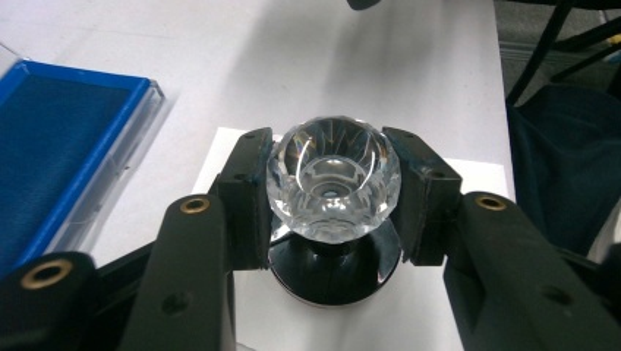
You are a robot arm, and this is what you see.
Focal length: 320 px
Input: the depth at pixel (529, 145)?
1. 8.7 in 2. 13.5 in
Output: 1
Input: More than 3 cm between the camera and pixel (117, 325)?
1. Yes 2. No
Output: 1
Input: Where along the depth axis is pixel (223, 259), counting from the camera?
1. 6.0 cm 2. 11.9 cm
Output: 1
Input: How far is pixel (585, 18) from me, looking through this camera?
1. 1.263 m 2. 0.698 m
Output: 1
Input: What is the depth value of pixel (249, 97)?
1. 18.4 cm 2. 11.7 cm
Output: 1
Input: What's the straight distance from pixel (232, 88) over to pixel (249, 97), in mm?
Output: 13 mm
